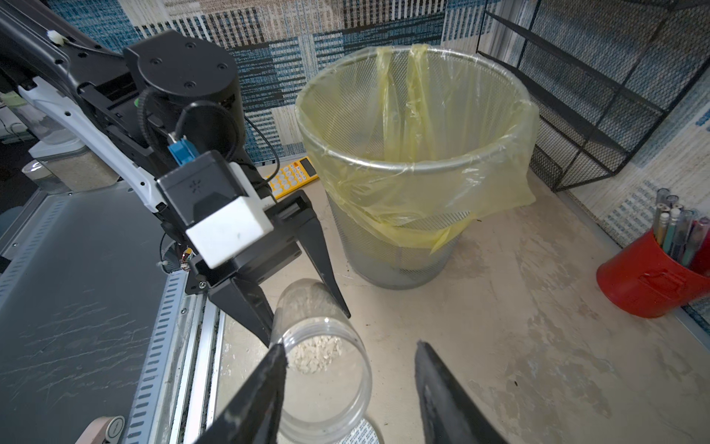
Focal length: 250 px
How far in front of the end effector tip, along its axis, is the jar at (329, 373)? Roughly is fine. -> About 16mm.
How far must the end effector travel sideways and vertically to aim directly at the jar at (329, 373)? Roughly is fine. -> Left by 11mm / down by 30mm.
